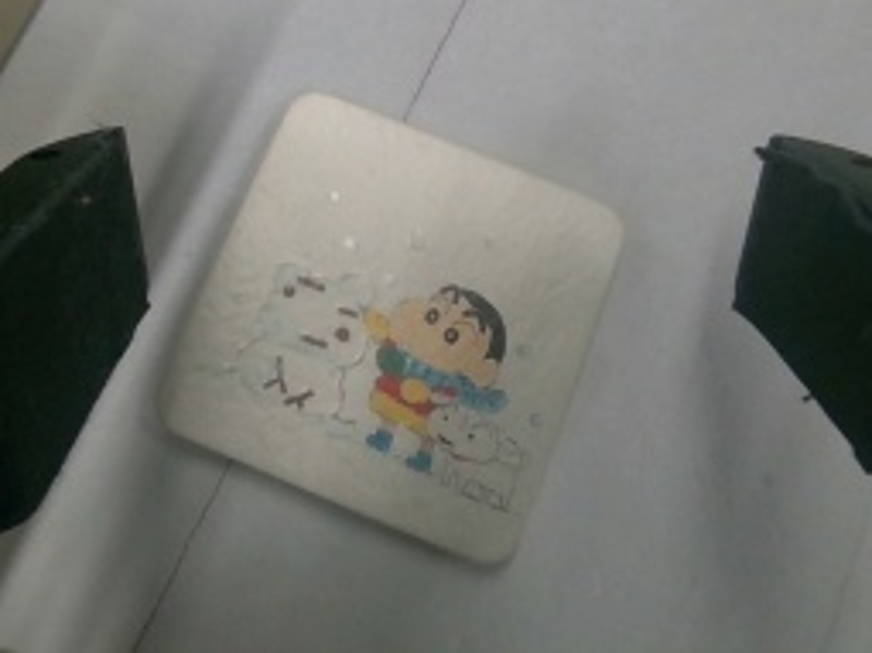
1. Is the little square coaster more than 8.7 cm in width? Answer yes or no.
No.
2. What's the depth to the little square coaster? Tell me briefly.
From the viewpoint of this photo, the little square coaster is 11.5 cm away.
